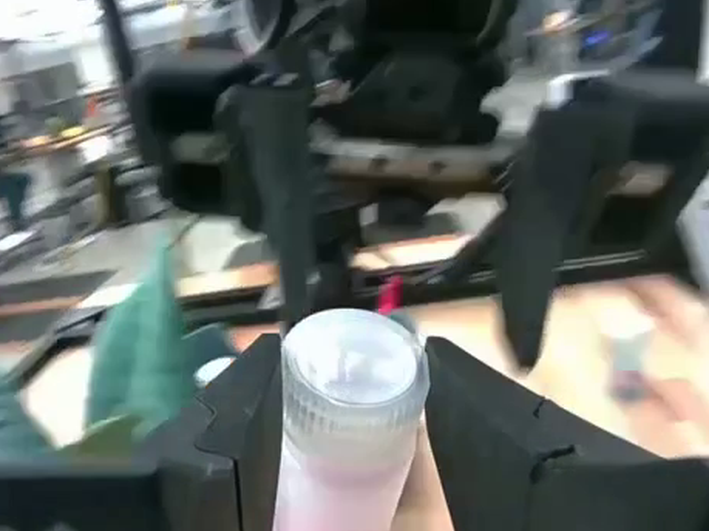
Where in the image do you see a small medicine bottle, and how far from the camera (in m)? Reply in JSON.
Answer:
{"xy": [351, 392], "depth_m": 0.093}

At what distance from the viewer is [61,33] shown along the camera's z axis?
4183mm

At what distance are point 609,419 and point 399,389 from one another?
1.137 ft

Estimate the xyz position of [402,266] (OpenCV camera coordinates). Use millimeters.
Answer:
(57, 1, 623)

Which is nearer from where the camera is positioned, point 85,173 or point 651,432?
point 651,432

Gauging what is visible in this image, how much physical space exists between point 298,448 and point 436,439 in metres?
0.03

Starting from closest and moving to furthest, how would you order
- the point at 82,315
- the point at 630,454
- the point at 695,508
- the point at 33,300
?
the point at 695,508, the point at 630,454, the point at 82,315, the point at 33,300

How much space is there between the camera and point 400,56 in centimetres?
16.9

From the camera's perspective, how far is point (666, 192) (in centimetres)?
17.3

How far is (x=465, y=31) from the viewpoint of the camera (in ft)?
0.55

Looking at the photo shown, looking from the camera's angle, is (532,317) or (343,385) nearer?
(343,385)

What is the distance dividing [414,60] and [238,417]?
5.46 inches

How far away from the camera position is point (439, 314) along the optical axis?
550mm

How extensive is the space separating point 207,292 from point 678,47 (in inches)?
22.52

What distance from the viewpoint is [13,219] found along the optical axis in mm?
3688

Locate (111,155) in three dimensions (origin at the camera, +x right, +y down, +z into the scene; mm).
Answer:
(-1968, -895, 3885)

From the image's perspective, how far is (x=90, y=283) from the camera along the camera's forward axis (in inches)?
117.46

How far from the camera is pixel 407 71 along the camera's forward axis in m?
0.17
